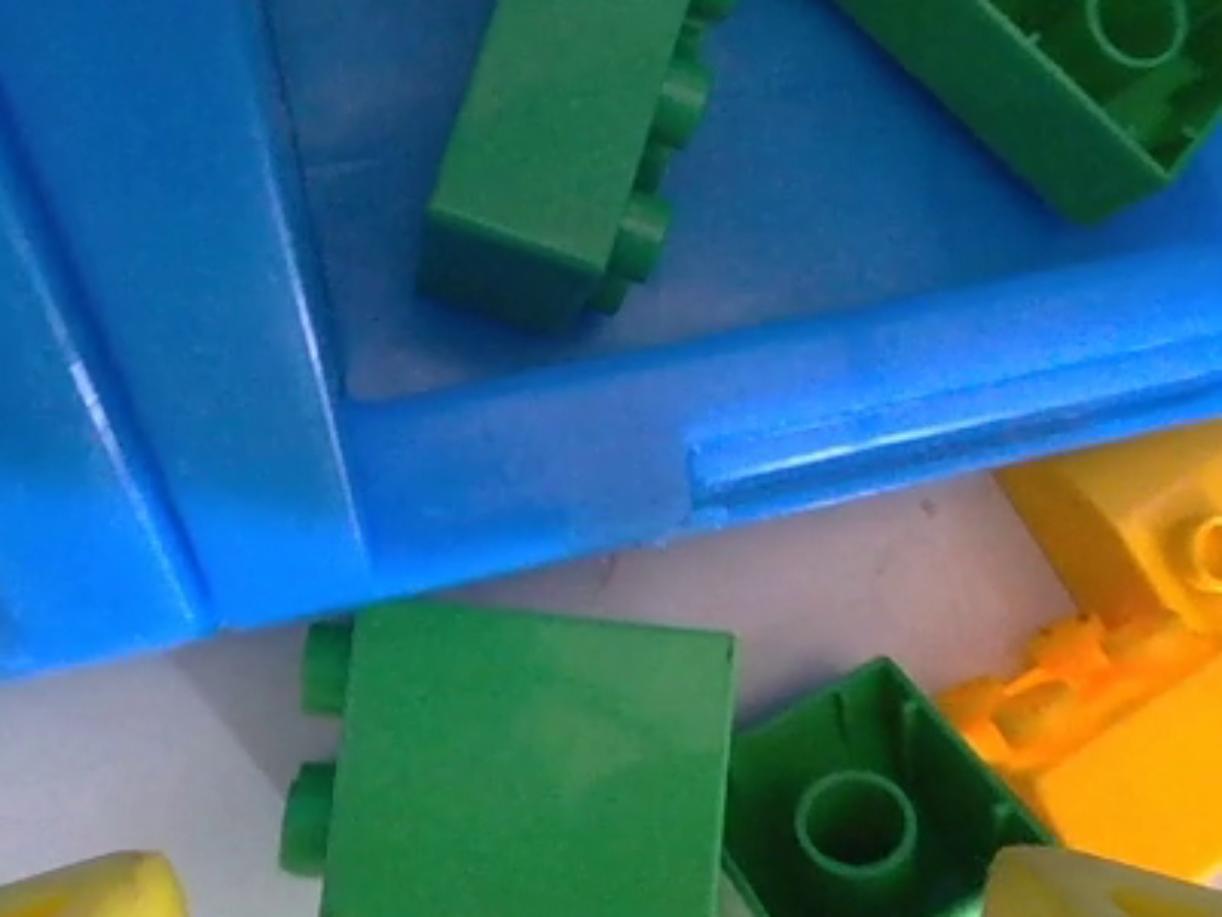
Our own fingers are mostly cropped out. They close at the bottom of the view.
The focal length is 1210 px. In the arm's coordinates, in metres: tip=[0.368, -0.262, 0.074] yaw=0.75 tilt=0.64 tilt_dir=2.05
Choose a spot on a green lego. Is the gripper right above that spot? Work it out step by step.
Green lego: at (594, 84)
Where the gripper would land: (540, 867)
Gap right in the picture ≈ 0.005 m
Gap up in the picture ≈ 0.077 m
Picture right, in the arm's axes = (cos(yaw), sin(yaw)) = (cos(0.75), sin(0.75)) = (0.732, 0.682)
Picture up, in the arm's axes = (-sin(yaw), cos(yaw)) = (-0.682, 0.732)
Move = gap right × picture right + gap up × picture up = 0.005 × (0.732, 0.682) + 0.077 × (-0.682, 0.732) = (-0.049, 0.060) m
Goal = tip + move = (0.368, -0.262) + (-0.049, 0.060) = (0.319, -0.202) m
Distance to move = √((-0.049)² + 0.060²) = 0.077 m
Lined up (within 0.02 m)? 0.077 ≥ 0.02, so no
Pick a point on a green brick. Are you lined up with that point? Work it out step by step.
Green brick: at (872, 820)
Where the gripper would land: (540, 867)
Gap right in the picture ≈ 0.040 m
Gap up in the picture ≈ 0.001 m
Picture right, in the arm's axes = (cos(yaw), sin(yaw)) = (cos(0.75), sin(0.75)) = (0.732, 0.682)
Picture up, in the arm's axes = (-sin(yaw), cos(yaw)) = (-0.682, 0.732)
Move = gap right × picture right + gap up × picture up = 0.040 × (0.732, 0.682) + 0.001 × (-0.682, 0.732) = (0.029, 0.028) m
Goal = tip + move = (0.368, -0.262) + (0.029, 0.028) = (0.397, -0.234) m
Distance to move = √(0.029² + 0.028²) = 0.040 m
Lined up (within 0.02 m)? 0.040 ≥ 0.02, so no
